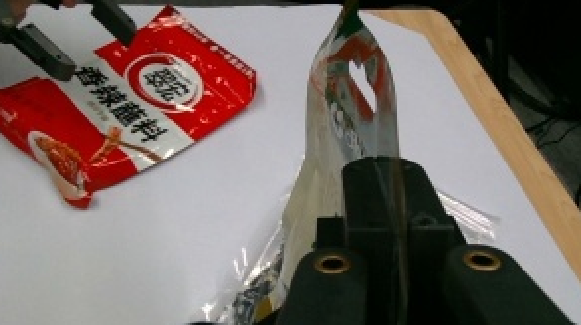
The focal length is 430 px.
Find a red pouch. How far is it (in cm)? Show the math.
Location: (100, 125)
Opposite edges: (24, 152), (211, 40)
Apparent span = sqrt((211 - 24)**2 + (152 - 40)**2) = 218 px
True span ~ 20.8 cm
Depth = focal length * true span / apparent span = 430 * 20.8 / 218 = 41.0 cm
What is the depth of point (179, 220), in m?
0.36
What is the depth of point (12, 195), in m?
0.34
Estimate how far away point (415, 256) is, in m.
0.08
